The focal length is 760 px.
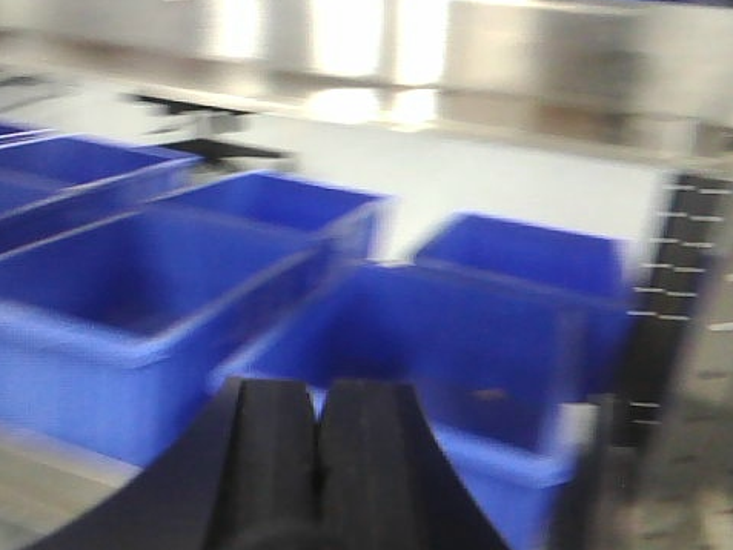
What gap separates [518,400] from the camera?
3.541 feet

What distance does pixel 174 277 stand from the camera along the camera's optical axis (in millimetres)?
1374

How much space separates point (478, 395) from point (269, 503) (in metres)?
1.041

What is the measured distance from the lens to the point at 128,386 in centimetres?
85.6

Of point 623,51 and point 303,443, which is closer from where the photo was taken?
point 303,443

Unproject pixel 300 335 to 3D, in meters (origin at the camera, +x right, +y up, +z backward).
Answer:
(-0.093, -0.086, -1.067)

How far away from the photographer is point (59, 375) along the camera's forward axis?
902mm

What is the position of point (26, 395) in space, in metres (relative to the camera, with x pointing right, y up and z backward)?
(-0.433, -0.154, -0.941)

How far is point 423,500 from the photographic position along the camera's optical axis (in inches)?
3.55

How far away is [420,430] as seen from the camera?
107 mm

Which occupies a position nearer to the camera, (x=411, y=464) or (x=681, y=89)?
(x=411, y=464)

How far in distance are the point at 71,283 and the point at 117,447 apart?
435 mm

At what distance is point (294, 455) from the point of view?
9.9 centimetres

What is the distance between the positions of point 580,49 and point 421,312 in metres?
0.730

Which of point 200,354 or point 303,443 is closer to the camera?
point 303,443

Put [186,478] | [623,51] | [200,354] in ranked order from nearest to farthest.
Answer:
[186,478] → [623,51] → [200,354]

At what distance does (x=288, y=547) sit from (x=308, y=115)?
523mm

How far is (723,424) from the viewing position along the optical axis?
755mm

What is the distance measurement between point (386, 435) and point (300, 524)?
0.021 metres

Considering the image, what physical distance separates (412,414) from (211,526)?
0.133 ft

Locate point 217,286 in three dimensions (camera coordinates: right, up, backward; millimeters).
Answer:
(-272, -21, -1367)

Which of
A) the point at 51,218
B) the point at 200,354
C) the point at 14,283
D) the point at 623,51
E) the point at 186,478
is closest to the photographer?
the point at 186,478

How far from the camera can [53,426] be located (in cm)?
94.2
